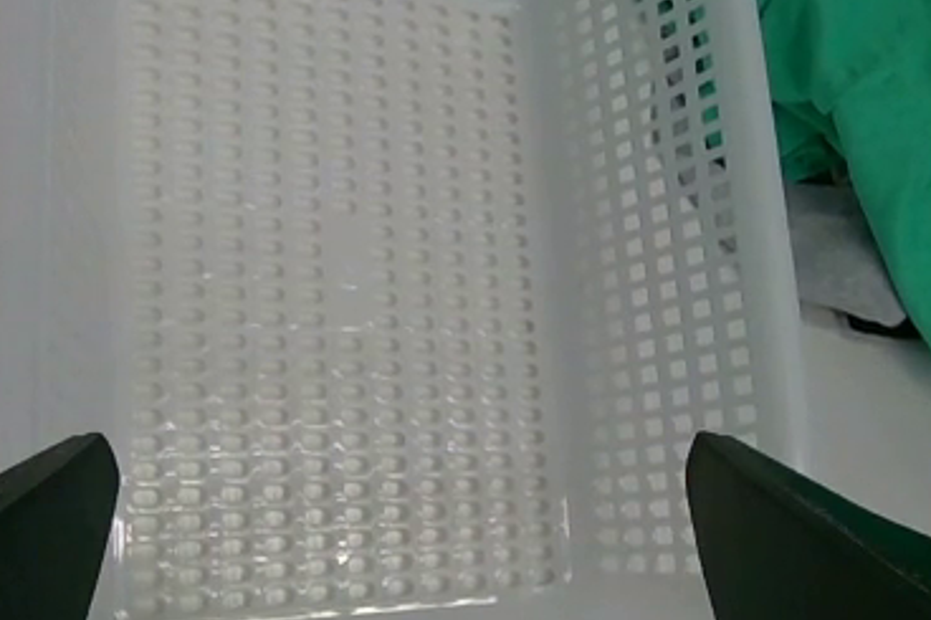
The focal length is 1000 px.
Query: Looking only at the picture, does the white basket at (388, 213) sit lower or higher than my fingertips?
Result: higher
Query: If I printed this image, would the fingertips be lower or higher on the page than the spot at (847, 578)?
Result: higher
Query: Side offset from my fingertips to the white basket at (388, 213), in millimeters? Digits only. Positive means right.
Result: -7
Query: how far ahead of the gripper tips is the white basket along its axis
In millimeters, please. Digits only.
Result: 218
